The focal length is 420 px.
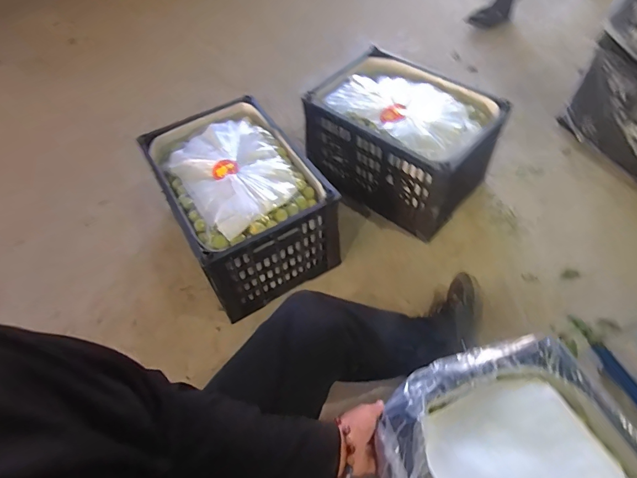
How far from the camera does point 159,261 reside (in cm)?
122.5

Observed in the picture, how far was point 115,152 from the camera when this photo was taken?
174.6cm

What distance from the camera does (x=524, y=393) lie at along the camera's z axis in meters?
0.716

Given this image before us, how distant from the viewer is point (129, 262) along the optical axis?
1.256 meters

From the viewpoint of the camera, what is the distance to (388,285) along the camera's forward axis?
1170mm

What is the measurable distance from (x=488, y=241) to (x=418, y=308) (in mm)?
309

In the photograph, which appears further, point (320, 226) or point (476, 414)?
point (320, 226)

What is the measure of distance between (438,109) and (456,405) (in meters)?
0.790

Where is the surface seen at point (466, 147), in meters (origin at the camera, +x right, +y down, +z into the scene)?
(0.384, -0.237, 1.088)

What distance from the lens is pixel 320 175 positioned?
1044 millimetres

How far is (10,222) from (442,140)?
1779 millimetres

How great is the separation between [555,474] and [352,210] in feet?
2.789

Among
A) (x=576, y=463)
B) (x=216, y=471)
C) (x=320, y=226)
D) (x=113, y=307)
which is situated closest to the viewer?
(x=216, y=471)

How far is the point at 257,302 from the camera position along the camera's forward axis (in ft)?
3.654

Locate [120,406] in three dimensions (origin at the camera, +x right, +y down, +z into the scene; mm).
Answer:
(-146, 123, 308)

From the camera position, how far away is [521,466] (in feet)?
2.105

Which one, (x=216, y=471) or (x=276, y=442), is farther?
(x=276, y=442)

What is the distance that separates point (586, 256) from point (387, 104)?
2.334ft

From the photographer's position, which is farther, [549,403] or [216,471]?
[549,403]

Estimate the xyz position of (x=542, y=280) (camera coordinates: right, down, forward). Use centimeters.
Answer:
(62.2, 11.6, 116.5)

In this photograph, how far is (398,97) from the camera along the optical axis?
1.220 meters

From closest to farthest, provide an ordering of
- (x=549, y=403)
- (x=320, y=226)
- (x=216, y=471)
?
(x=216, y=471)
(x=549, y=403)
(x=320, y=226)

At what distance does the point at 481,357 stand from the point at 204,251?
58.6cm
